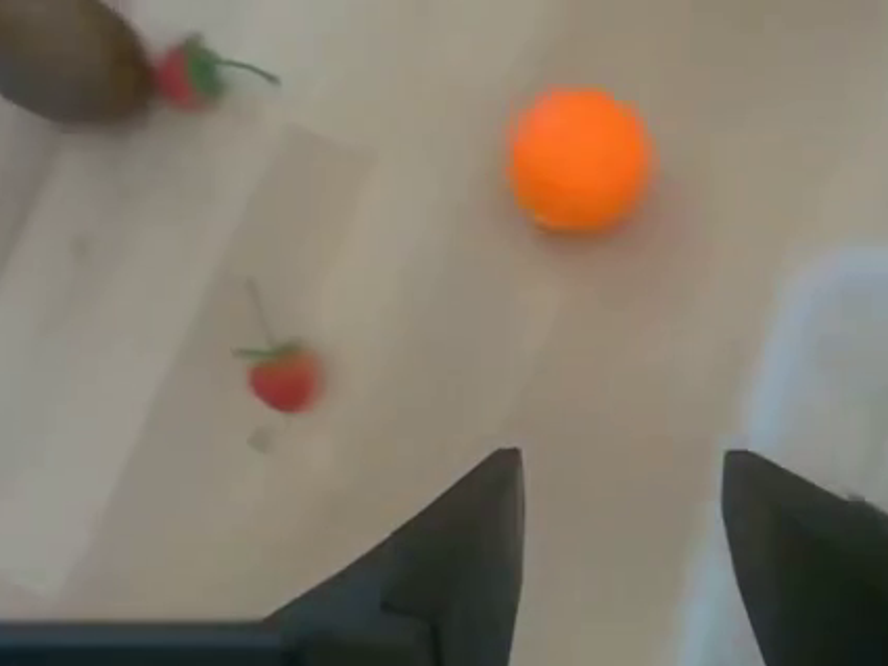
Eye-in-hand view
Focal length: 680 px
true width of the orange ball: 5.0 centimetres
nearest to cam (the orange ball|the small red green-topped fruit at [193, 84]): The orange ball
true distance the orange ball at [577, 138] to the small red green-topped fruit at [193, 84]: 17.1 centimetres
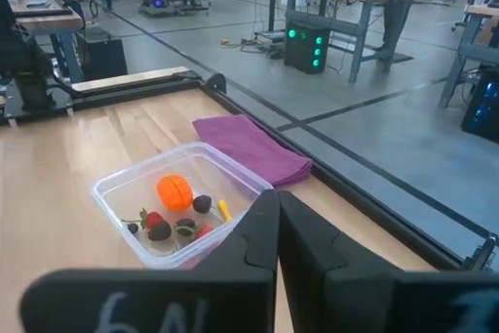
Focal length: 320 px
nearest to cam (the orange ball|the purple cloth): The orange ball
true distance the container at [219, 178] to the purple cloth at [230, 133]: 16.3 centimetres
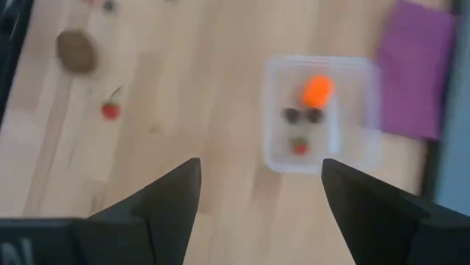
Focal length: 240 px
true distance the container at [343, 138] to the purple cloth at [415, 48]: 20.8 centimetres
